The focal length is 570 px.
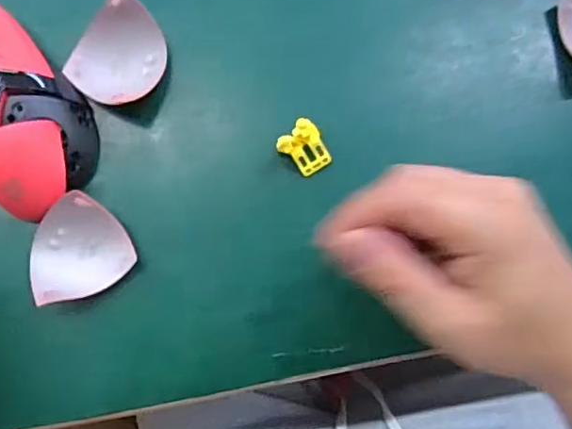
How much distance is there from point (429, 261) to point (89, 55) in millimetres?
233

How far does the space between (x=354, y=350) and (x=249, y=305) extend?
6.8 centimetres

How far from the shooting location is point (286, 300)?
34.1 centimetres

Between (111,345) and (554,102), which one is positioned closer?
(111,345)

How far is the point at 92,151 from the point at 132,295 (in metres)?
0.090

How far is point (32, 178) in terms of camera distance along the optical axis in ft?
1.040

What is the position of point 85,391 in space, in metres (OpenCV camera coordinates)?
(-0.116, 0.102, 0.320)

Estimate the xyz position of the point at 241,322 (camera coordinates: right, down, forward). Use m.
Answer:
(-0.027, 0.065, 0.340)

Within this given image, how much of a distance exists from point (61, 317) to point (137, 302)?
4.4 cm

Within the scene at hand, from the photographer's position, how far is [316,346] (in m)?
0.334

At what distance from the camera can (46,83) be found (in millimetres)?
333

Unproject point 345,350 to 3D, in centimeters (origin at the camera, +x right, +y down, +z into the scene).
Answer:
(3.5, 7.9, 33.1)

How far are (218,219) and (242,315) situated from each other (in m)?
0.060

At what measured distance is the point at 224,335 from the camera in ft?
1.111

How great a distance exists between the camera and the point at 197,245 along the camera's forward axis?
13.65 inches

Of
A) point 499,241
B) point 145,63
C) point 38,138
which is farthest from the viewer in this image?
point 145,63

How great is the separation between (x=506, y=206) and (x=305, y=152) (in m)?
0.132

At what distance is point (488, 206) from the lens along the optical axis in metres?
0.245

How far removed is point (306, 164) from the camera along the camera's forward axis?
345 mm

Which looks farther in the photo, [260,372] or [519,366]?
[260,372]

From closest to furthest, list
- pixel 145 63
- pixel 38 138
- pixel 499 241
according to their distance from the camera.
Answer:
pixel 499 241 < pixel 38 138 < pixel 145 63

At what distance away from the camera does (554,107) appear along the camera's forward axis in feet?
1.191

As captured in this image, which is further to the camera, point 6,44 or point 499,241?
point 6,44
